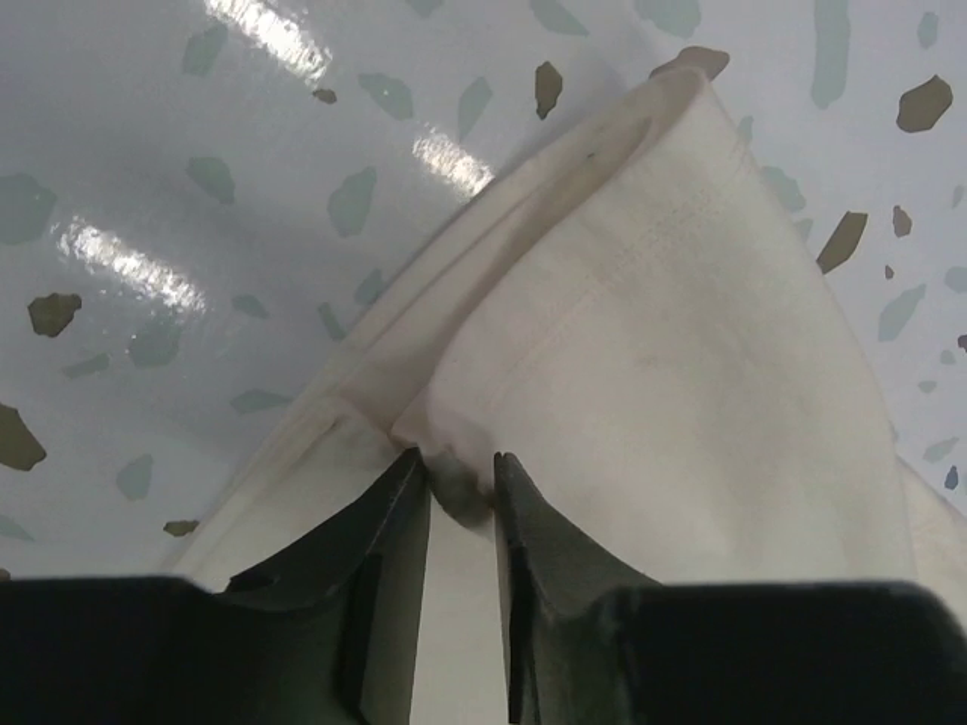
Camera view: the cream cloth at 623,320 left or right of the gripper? right
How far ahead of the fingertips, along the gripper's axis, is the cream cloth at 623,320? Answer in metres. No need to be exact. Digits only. 0.04
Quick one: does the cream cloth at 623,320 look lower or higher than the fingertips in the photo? higher
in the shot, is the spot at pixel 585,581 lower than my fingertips yes
